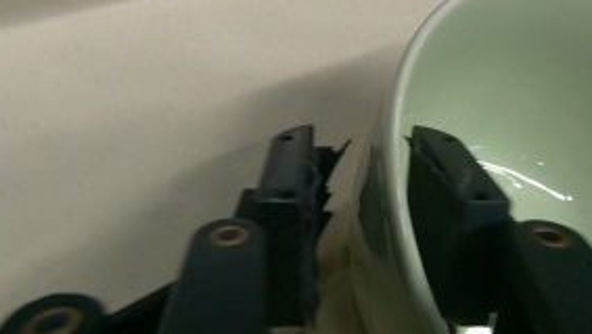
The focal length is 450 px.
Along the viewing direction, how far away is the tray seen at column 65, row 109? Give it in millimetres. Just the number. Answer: 127
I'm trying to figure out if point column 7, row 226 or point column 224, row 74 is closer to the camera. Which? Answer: point column 7, row 226
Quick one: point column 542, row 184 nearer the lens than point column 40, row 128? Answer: No
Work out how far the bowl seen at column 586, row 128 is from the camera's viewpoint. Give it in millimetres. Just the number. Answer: 164
